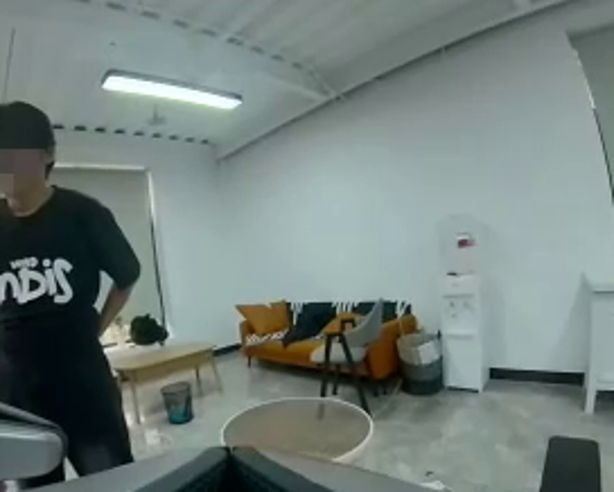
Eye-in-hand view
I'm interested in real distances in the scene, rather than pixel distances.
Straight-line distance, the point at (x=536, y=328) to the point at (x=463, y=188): 1.14 m.
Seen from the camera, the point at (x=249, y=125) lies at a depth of 3.74 m.
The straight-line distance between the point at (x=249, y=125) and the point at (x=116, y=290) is 3.27 m.
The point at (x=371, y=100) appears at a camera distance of 2.99 m.
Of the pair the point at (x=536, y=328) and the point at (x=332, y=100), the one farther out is the point at (x=332, y=100).
